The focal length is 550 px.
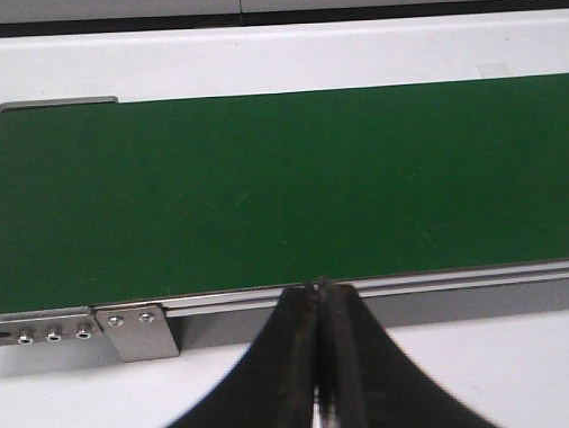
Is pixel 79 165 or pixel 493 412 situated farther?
pixel 79 165

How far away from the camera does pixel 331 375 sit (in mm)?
94

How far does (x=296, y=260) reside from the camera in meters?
0.30

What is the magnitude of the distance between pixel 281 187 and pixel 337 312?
0.24 meters

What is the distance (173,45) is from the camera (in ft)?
1.69

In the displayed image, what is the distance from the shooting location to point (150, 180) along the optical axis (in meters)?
0.34

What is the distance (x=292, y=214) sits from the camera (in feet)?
1.06

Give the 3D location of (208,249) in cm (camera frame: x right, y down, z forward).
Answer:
(-4.2, 2.0, 31.1)

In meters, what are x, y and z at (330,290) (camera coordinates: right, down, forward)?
(0.009, 0.015, 0.111)

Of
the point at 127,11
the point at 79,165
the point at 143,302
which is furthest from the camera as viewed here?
the point at 127,11

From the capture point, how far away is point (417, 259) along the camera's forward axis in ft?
1.00

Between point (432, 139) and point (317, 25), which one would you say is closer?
point (432, 139)

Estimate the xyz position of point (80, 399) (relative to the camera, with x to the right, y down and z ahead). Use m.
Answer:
(-0.118, 0.108, 0.335)

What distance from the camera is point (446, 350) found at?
1.140 ft

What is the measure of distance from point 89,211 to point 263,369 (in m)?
0.27

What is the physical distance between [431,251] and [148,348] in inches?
6.81

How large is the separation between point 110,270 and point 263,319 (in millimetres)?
106

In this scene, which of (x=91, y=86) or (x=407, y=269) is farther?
(x=91, y=86)

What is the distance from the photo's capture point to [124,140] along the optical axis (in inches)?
14.11

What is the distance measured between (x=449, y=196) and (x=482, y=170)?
0.104 feet

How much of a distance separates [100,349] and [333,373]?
0.29 m

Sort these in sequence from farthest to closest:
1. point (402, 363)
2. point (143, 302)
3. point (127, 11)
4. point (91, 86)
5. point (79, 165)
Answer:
point (127, 11), point (91, 86), point (79, 165), point (143, 302), point (402, 363)

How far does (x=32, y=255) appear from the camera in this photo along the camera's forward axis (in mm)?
311
